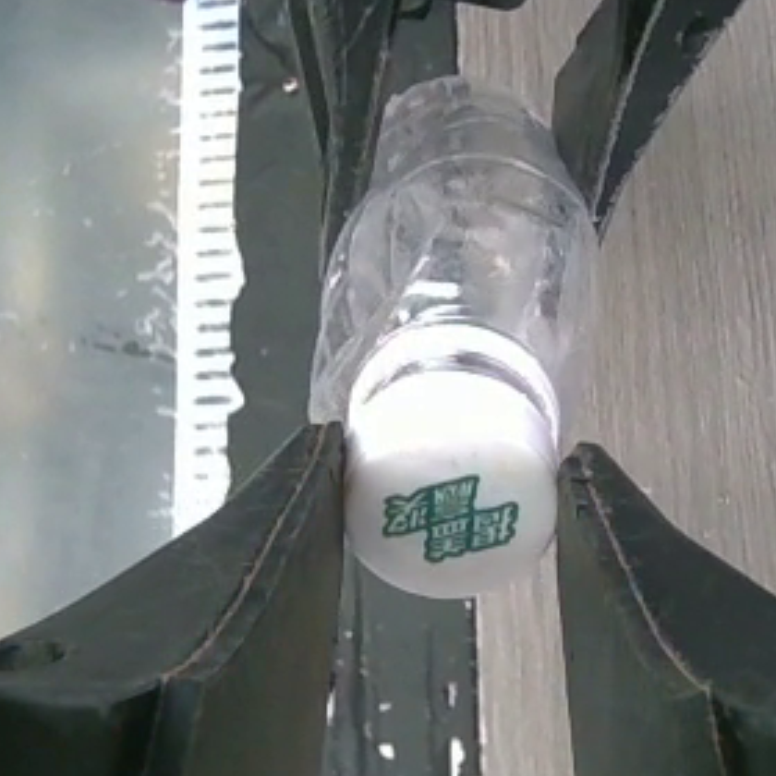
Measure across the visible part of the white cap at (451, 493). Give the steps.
Real size: about 3.9 cm
Opposite edges: (448, 597), (456, 326)
Size in the image = sqrt((456 - 448)^2 + (597 - 326)^2) = 271 px
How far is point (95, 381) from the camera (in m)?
0.48
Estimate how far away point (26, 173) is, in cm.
50.1
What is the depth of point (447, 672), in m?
0.44
